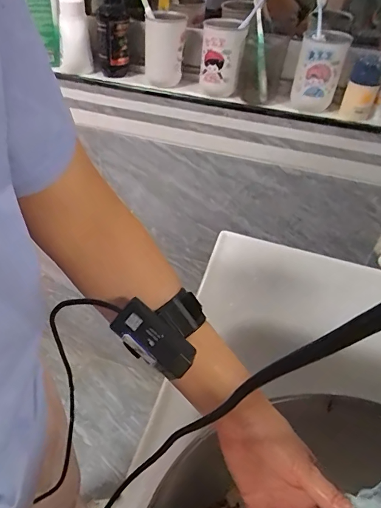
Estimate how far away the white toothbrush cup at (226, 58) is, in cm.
76.0
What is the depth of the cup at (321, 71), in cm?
71.8
